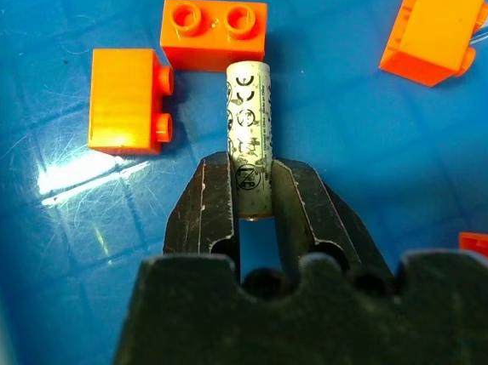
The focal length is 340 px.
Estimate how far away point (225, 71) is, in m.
0.112
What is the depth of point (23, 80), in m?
0.117
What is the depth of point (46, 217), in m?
0.111
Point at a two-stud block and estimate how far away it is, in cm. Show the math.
Location: (213, 33)
Endpoints: (160, 33), (265, 38)
Size in pixels = sqrt((265 - 160)^2 + (38 - 33)^2) = 105 px
Physical size ≈ 3.0 cm
Depth = focal length * physical size / size in pixels = 340 * 3.0 / 105 = 9.7 cm
